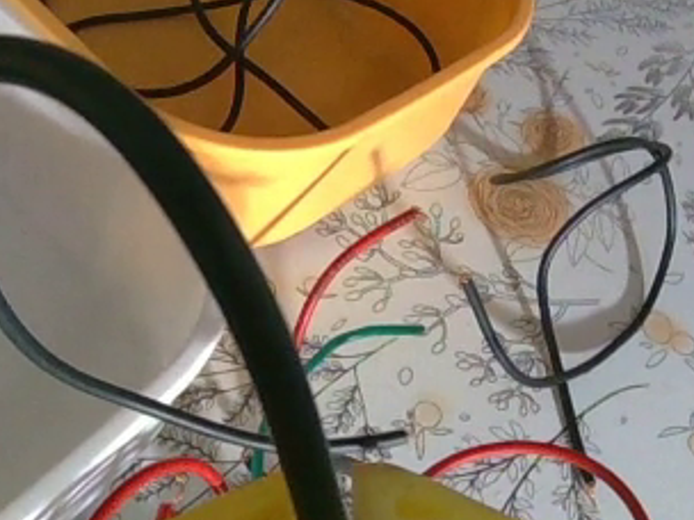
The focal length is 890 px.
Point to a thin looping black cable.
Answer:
[174,179]

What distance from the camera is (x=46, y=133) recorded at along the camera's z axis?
0.819ft

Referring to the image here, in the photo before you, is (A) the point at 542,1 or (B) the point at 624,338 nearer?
(B) the point at 624,338

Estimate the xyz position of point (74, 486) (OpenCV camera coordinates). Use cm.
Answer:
(-5.7, 4.7, 18.8)

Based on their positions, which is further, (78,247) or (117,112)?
(78,247)

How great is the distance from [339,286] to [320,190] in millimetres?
40

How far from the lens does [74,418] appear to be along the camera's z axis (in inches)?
9.76

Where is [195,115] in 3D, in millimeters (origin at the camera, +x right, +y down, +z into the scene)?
(-55, -52, 317)

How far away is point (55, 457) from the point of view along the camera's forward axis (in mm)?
241

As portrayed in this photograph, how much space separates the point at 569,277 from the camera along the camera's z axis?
0.32 m

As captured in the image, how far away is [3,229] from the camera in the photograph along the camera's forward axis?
273mm

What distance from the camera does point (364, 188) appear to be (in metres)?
0.30

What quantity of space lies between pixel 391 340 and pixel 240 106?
0.337 feet

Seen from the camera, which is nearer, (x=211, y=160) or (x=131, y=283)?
(x=211, y=160)

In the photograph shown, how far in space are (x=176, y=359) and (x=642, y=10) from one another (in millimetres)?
317

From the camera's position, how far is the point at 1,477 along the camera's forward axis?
235 millimetres

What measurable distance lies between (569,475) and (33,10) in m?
0.21

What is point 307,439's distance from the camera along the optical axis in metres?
0.06
